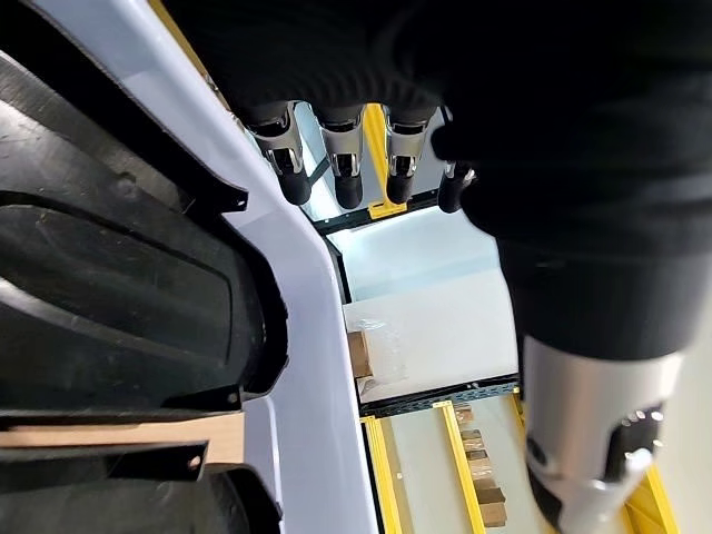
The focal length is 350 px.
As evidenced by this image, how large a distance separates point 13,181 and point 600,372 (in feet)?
0.758

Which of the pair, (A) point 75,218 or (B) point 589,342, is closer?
(B) point 589,342

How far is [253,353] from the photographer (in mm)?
293

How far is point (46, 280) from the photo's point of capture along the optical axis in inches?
6.36

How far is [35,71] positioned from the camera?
0.162 metres

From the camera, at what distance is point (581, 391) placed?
0.073m

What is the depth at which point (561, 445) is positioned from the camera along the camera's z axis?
82mm

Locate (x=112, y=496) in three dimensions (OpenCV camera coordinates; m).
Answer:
(-0.119, 0.099, 0.166)

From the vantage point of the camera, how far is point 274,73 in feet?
0.276

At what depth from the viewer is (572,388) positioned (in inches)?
2.93

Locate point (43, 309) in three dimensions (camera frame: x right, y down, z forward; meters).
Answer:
(-0.144, 0.010, 0.157)

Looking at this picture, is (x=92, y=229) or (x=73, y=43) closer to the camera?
(x=73, y=43)

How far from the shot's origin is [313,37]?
0.236 feet

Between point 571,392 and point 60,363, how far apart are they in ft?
0.655

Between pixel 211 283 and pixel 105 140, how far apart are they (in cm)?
10.8

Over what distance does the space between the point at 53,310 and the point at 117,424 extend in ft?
0.211

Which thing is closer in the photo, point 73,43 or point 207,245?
point 73,43
